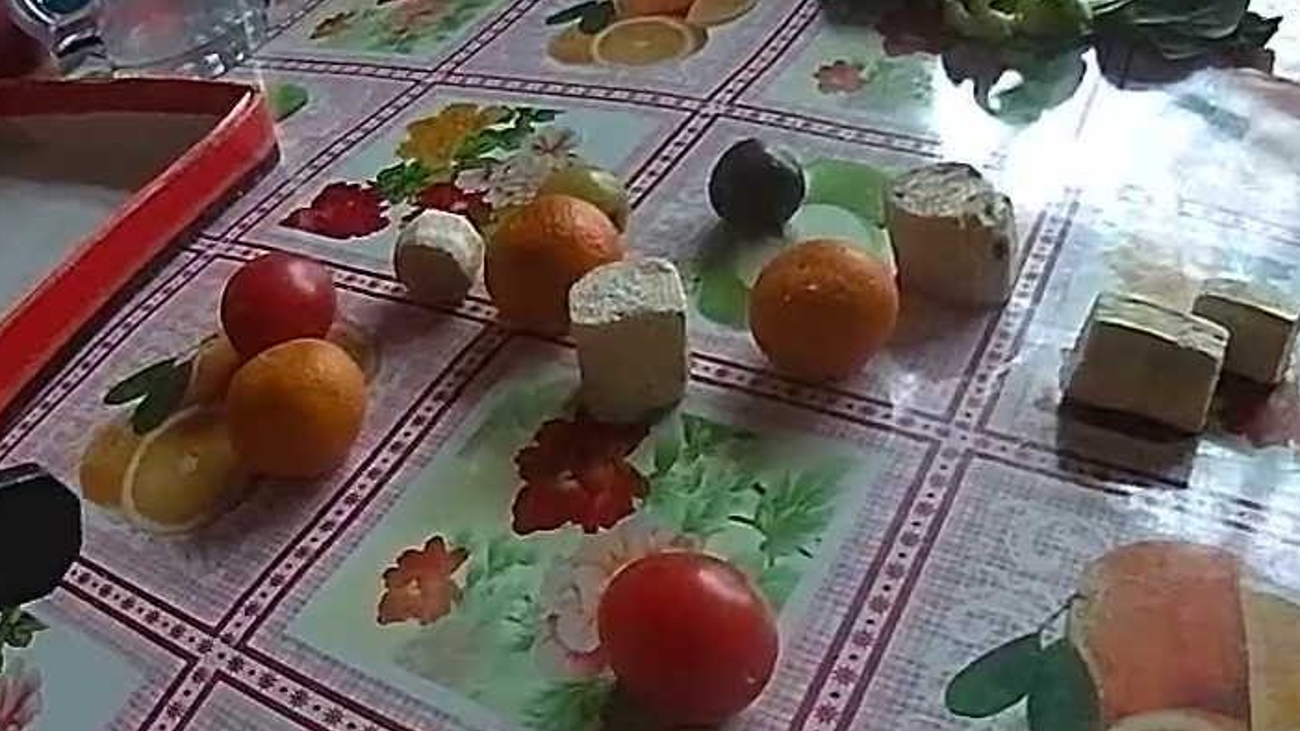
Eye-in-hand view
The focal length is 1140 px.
Before the grasp: does the tomato near x=685, y=635 fit within a 7 centimetres grip aperture? Return a boolean.
true
Give the depth of the tomato near x=685, y=635 relative to the camera. I need it in centimeters. No need to be exact. Say it as you would aloud.
twenty centimetres
